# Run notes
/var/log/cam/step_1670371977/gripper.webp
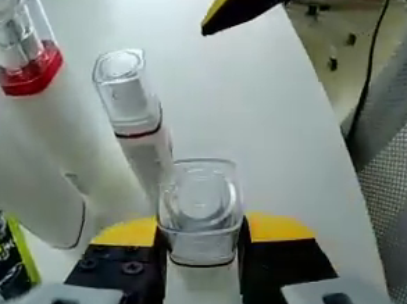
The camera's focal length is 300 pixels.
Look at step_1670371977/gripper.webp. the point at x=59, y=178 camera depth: 0.166 meters.
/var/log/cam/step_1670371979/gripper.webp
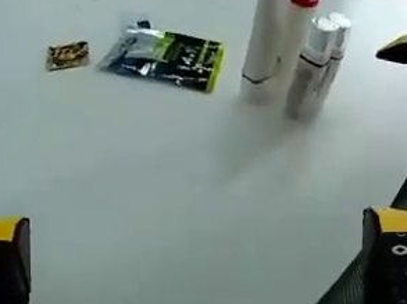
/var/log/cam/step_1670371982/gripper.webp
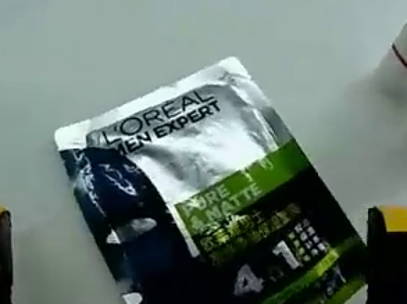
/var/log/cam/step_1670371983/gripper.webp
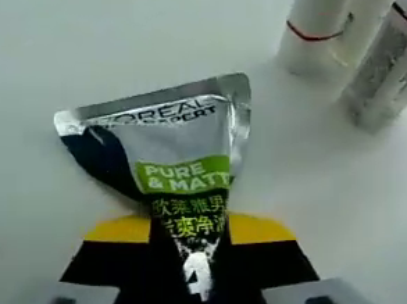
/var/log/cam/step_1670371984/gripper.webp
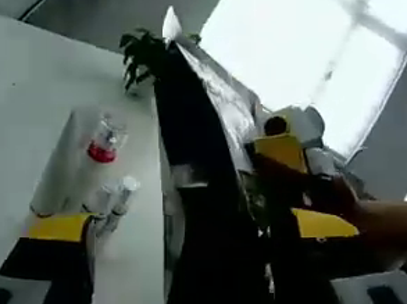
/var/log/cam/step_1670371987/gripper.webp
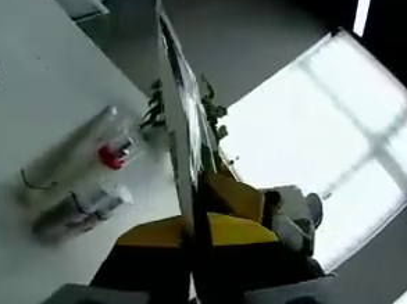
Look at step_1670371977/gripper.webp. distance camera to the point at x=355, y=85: 1.399 meters.
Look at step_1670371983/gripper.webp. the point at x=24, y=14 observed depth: 0.197 meters.
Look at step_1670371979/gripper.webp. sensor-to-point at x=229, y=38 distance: 0.450 meters.
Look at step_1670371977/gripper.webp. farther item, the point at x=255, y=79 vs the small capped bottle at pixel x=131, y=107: The point at x=255, y=79.
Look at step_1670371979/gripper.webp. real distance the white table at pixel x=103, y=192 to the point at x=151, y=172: 0.050 meters.
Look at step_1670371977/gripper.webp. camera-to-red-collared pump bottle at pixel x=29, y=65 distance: 0.133 meters.
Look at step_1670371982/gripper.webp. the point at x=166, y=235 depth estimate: 0.139 meters.
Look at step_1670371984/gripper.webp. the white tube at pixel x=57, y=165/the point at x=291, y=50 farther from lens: The point at x=291, y=50.
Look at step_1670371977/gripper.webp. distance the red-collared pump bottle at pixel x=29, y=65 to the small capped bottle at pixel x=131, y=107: 0.061 meters.
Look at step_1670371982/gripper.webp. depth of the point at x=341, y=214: 0.148 meters.
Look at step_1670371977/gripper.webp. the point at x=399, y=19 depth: 1.757 meters.
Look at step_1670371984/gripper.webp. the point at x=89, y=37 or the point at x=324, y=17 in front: The point at x=324, y=17.
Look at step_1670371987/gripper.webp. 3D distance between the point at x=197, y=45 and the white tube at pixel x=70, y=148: 2.944 meters.
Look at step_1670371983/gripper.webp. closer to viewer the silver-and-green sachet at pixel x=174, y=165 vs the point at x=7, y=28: The silver-and-green sachet at pixel x=174, y=165.
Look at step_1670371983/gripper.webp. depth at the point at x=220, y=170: 0.119 meters.
